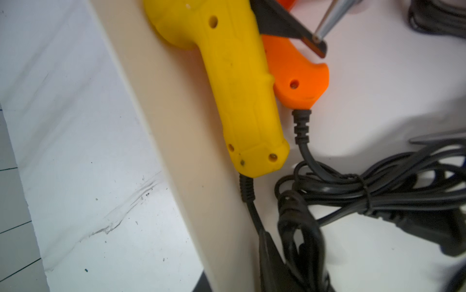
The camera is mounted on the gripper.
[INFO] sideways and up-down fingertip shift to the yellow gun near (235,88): left 0 cm and up 8 cm
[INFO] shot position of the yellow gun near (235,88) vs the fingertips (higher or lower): higher
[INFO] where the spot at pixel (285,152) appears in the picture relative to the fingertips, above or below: above
